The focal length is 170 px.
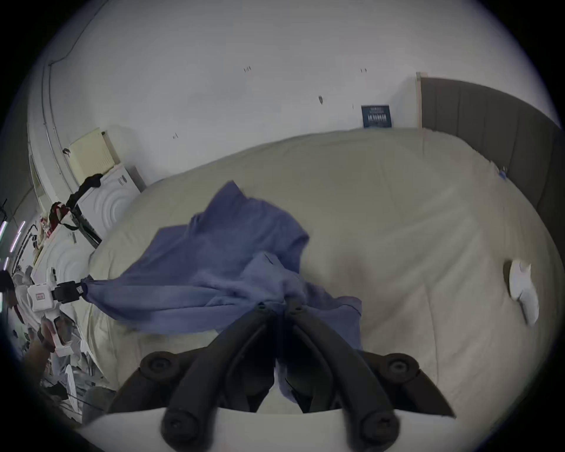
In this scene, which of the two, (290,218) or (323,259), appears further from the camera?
(290,218)

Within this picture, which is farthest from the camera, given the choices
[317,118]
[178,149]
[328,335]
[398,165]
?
[178,149]

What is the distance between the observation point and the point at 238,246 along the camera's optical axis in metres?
0.282

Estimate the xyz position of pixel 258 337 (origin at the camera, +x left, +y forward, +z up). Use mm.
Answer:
(11, 67, -52)

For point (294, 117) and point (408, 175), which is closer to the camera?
point (408, 175)

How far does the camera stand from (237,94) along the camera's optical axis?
73.0cm

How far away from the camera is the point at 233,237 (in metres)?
0.299

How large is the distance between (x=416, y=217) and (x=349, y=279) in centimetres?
17.3

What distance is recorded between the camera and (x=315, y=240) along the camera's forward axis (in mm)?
265

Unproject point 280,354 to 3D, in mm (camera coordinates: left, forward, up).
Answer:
(1, 83, -78)

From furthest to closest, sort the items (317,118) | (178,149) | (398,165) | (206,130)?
(178,149)
(206,130)
(317,118)
(398,165)

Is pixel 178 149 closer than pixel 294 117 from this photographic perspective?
No

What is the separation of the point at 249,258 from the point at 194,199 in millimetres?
404

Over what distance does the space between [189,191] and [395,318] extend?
29.15 inches

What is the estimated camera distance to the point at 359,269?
20.8 centimetres

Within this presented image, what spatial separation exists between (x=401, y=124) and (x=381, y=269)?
40.14 inches

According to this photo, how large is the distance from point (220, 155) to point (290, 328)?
114.0cm

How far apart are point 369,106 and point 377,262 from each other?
935 mm

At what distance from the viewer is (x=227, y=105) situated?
0.775m

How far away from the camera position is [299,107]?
0.762 metres

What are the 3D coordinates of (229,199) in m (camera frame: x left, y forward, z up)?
(0.125, 0.380, 0.064)

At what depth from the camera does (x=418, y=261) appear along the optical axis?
182 mm

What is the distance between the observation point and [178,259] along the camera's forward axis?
29.2 centimetres
